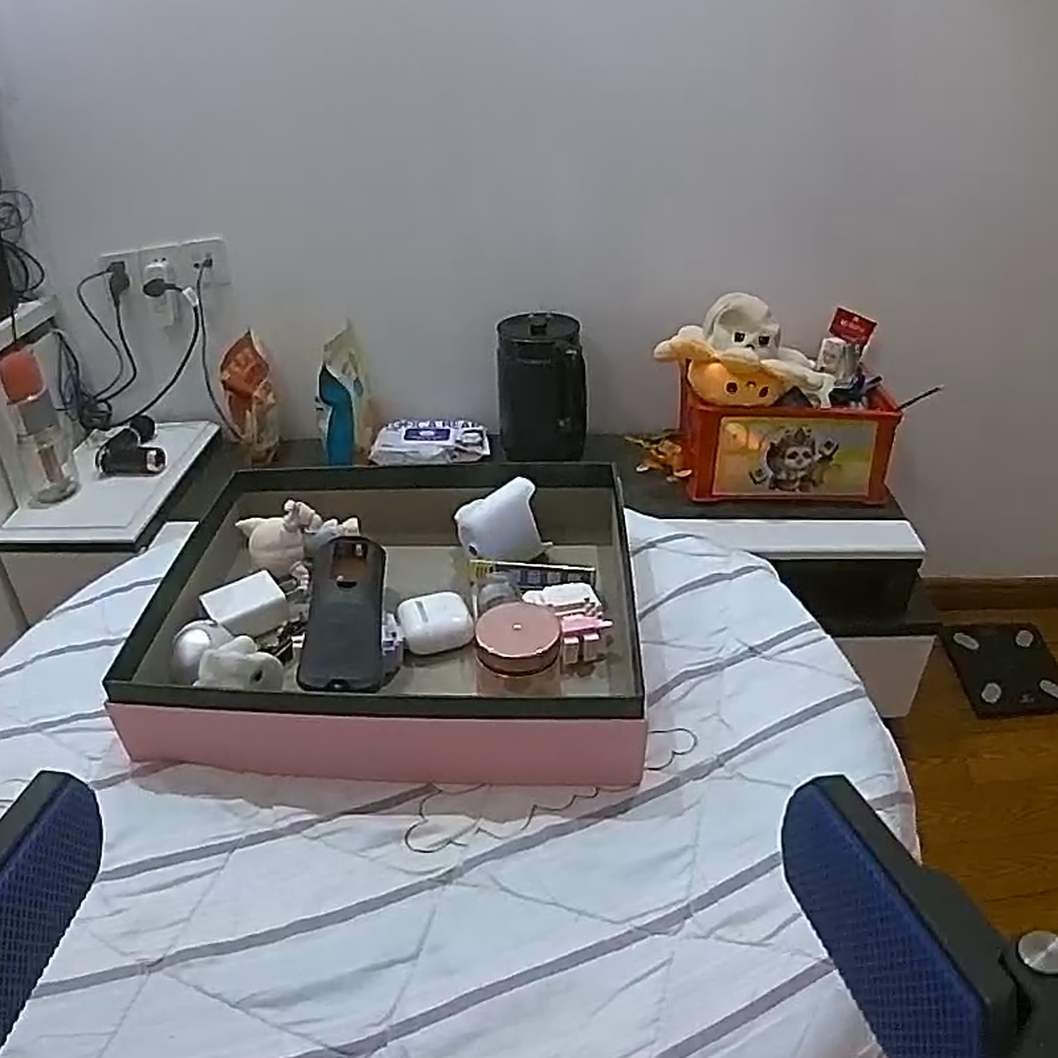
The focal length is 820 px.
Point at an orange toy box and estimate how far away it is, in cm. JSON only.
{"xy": [791, 440], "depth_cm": 111.1}
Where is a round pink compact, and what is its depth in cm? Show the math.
Pixel: (519, 638)
Endpoints: (474, 637), (560, 637)
Size in pixels = 560 - 474 = 86 px
Real size ≈ 4.4 cm
Distance = focal length · real size / size in pixels = 820 · 4.4 / 86 = 42.0 cm
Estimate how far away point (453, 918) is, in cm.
33.6
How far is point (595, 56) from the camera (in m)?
1.061
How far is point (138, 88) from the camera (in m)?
1.151
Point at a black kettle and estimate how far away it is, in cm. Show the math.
Pixel: (539, 387)
Endpoints: (498, 388), (587, 385)
Size in pixels = √((587 - 498)² + (388 - 385)²) = 89 px
Real size ≈ 13.9 cm
Distance = focal length · real size / size in pixels = 820 · 13.9 / 89 = 128.1 cm
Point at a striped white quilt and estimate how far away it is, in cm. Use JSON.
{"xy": [400, 969], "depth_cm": 31.5}
